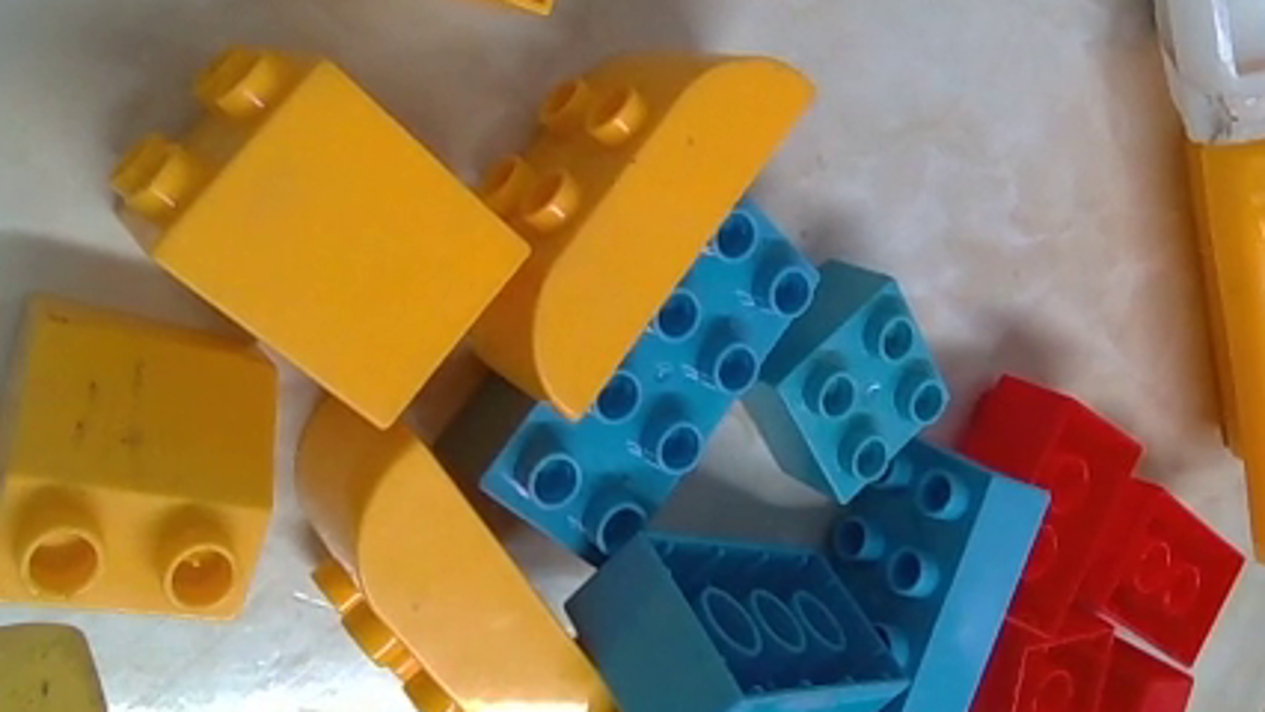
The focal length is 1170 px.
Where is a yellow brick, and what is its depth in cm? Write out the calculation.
Location: (123, 479)
Edges: (96, 607), (158, 323)
Apparent size = √((158 - 96)² + (607 - 323)²) = 291 px
Physical size ≈ 3.8 cm
Distance = focal length · physical size / apparent size = 1170 · 3.8 / 291 = 15.3 cm
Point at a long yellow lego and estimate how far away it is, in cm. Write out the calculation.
Location: (420, 582)
Edges: (362, 647), (498, 545)
Apparent size = √((498 - 362)² + (647 - 545)²) = 170 px
Physical size ≈ 2.3 cm
Distance = focal length · physical size / apparent size = 1170 · 2.3 / 170 = 15.8 cm
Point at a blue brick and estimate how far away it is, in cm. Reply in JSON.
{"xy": [731, 651], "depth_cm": 18.1}
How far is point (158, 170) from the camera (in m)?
0.139
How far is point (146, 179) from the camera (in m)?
0.141
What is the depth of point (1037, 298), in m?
0.267
